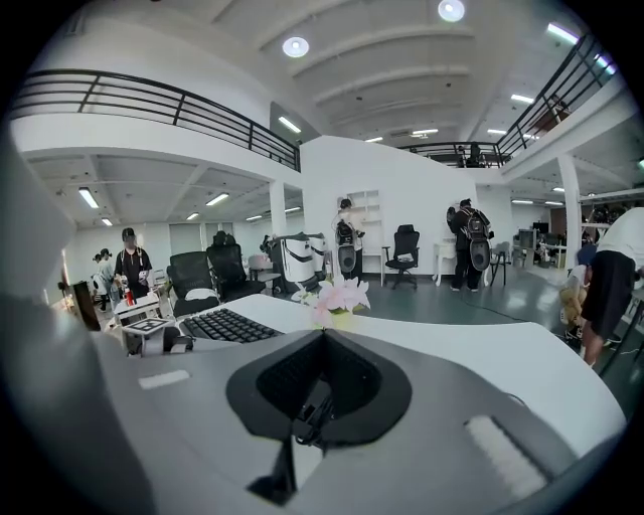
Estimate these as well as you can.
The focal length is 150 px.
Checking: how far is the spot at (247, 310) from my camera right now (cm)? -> 55 cm
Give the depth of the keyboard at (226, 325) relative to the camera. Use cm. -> 25 cm
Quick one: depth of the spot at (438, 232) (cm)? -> 242 cm
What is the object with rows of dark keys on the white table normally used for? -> It is normally used for typing text and commands into a computer.
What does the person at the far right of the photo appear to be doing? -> Bending over
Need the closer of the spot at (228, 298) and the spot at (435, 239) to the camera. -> The spot at (228, 298)
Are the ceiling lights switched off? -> No, they are lit.
